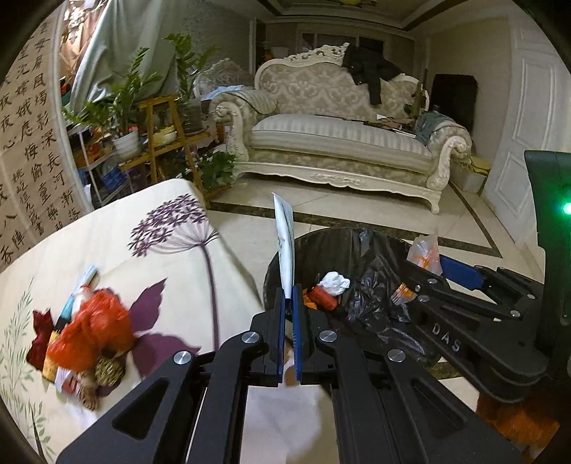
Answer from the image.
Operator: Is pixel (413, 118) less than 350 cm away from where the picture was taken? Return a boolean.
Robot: True
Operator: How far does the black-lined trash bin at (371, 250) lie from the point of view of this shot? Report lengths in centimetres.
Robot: 36.2
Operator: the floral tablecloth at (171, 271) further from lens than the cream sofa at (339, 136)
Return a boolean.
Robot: False
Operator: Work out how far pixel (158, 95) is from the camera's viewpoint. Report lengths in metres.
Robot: 1.086
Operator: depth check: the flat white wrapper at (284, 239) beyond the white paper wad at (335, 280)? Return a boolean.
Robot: False
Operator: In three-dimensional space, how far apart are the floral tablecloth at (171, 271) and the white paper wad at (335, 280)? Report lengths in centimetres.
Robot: 25.3
